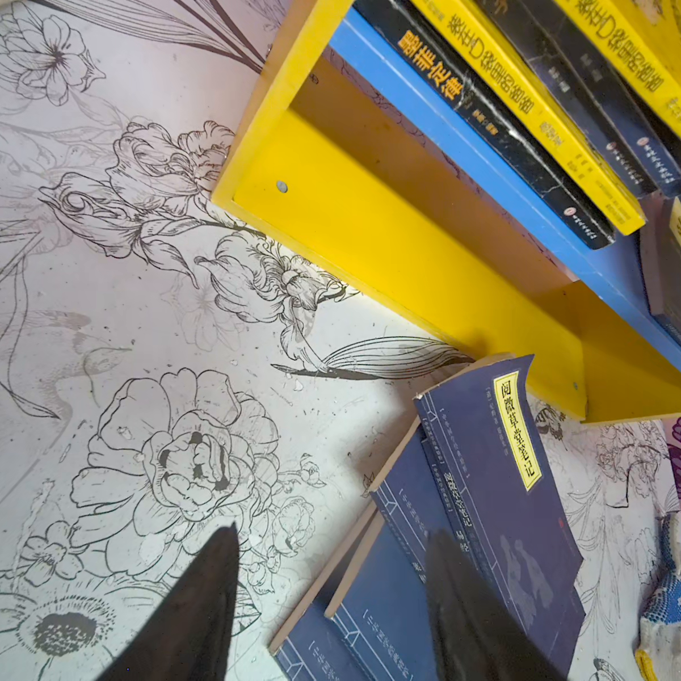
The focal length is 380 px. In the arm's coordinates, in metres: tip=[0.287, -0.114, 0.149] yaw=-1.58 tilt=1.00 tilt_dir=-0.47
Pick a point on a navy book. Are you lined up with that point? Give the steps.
Navy book: pixel (475, 410)
Going straight down, the gripper lands at: (173, 526)
Error right in the image ≈ 0.207 m
Error up in the image ≈ 0.073 m
Image right, in the arm's axes = (cos(yaw), sin(yaw)) = (cos(-1.58), sin(-1.58)) = (-0.009, -1.000)
Image up, in the arm's axes = (-sin(yaw), cos(yaw)) = (1.000, -0.009)
Move = error right · image right + error up · image up = 0.207 · (-0.009, -1.000) + 0.073 · (1.000, -0.009) = (0.071, -0.208) m
Target = tip + move = (0.287, -0.114) + (0.071, -0.208) = (0.358, -0.322) m
Distance to move = √(0.071² + (-0.208)²) = 0.220 m
Lined up (within 0.02 m)? 0.220 ≥ 0.02, so no
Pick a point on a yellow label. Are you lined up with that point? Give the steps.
Yellow label: pixel (505, 386)
Going straight down, the gripper lands at: (173, 526)
Error right in the image ≈ 0.247 m
Error up in the image ≈ 0.095 m
Image right, in the arm's axes = (cos(yaw), sin(yaw)) = (cos(-1.58), sin(-1.58)) = (-0.009, -1.000)
Image up, in the arm's axes = (-sin(yaw), cos(yaw)) = (1.000, -0.009)
Move = error right · image right + error up · image up = 0.247 · (-0.009, -1.000) + 0.095 · (1.000, -0.009) = (0.093, -0.248) m
Target = tip + move = (0.287, -0.114) + (0.093, -0.248) = (0.380, -0.362) m
Distance to move = √(0.093² + (-0.248)²) = 0.265 m
Lined up (within 0.02 m)? 0.265 ≥ 0.02, so no
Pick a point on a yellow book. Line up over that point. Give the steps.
Yellow book: pixel (509, 76)
Going straight down, the gripper lands at: (173, 526)
Error right in the image ≈ 0.080 m
Error up in the image ≈ 0.183 m
Image right, in the arm's axes = (cos(yaw), sin(yaw)) = (cos(-1.58), sin(-1.58)) = (-0.009, -1.000)
Image up, in the arm's axes = (-sin(yaw), cos(yaw)) = (1.000, -0.009)
Move = error right · image right + error up · image up = 0.080 · (-0.009, -1.000) + 0.183 · (1.000, -0.009) = (0.182, -0.082) m
Target = tip + move = (0.287, -0.114) + (0.182, -0.082) = (0.469, -0.196) m
Distance to move = √(0.182² + (-0.082)²) = 0.200 m
Lined up to begin with (within 0.02 m)? 0.200 ≥ 0.02, so no
